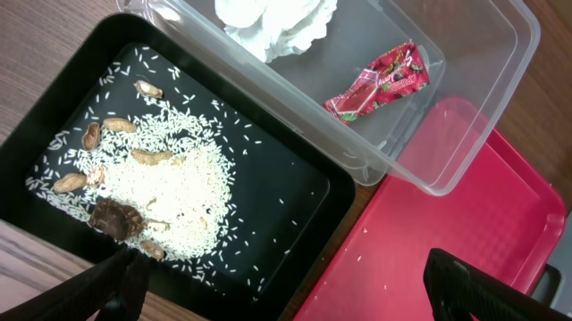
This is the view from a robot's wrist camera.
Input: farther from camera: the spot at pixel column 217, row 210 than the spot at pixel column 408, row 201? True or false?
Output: false
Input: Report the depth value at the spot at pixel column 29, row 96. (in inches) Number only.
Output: 9.7
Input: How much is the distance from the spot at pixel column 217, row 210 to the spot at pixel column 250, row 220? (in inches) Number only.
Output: 1.4
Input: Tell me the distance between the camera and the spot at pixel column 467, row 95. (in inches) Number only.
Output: 11.2
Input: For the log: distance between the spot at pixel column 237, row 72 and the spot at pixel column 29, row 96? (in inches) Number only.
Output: 7.0
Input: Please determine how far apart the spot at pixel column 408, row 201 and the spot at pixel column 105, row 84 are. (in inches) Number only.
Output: 13.8
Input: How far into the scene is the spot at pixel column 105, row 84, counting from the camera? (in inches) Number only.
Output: 10.2
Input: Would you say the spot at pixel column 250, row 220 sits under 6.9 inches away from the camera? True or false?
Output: false
